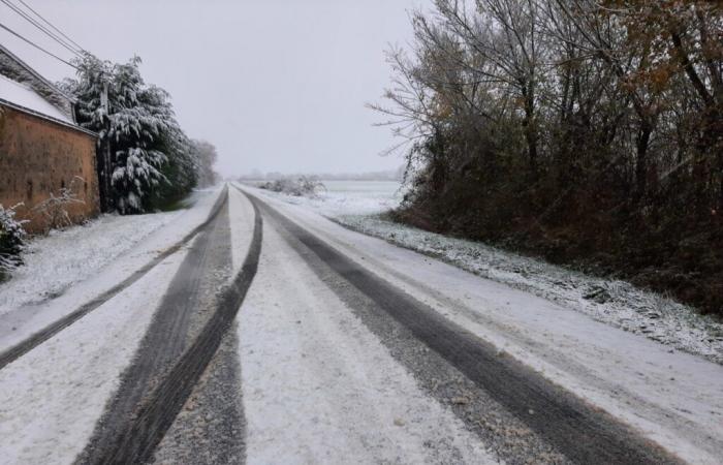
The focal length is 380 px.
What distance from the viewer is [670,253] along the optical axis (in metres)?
6.39

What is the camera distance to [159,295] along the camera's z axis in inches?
223

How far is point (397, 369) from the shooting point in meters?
3.47

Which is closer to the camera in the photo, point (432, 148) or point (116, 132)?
point (432, 148)

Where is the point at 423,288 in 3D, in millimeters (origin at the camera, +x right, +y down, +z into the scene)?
(987, 889, 6047)

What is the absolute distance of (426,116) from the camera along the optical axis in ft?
49.2

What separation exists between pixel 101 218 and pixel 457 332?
19.6 meters

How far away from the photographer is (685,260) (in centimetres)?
609

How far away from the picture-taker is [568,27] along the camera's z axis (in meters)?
8.55

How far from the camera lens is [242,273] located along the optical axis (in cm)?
682

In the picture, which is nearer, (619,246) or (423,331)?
(423,331)

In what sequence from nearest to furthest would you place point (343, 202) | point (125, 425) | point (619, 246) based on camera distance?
point (125, 425), point (619, 246), point (343, 202)

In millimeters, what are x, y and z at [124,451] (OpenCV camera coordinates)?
(-1502, 1384, 2426)

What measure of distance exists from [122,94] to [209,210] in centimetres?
808

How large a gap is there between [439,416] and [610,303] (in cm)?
416

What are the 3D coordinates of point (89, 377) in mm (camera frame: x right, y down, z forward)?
(-2370, 1264, 3334)

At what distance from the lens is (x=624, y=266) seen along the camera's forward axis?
22.5 ft

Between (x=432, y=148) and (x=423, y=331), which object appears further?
(x=432, y=148)

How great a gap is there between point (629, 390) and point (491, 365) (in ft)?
3.59

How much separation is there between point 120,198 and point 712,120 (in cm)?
2394

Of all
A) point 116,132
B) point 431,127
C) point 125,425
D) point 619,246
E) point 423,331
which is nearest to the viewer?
point 125,425

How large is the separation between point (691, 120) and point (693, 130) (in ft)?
0.59

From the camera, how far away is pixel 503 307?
523 cm
